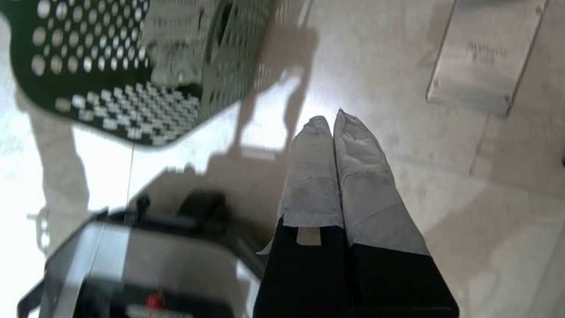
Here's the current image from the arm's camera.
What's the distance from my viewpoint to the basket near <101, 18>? 63.4 centimeters
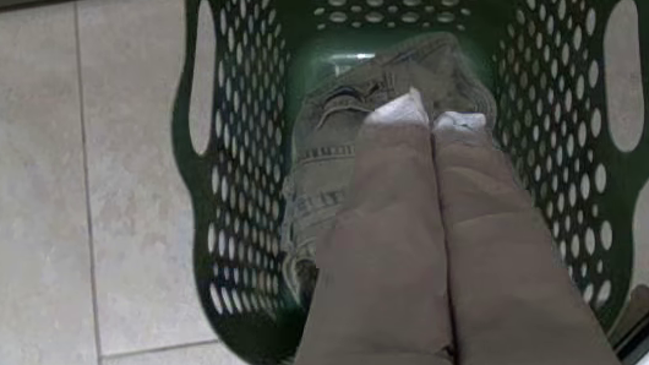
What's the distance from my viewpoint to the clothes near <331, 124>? 76.7 centimeters
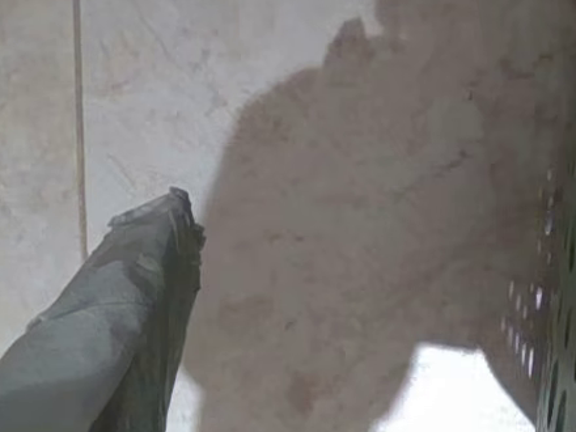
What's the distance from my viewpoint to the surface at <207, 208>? 45.5 centimeters
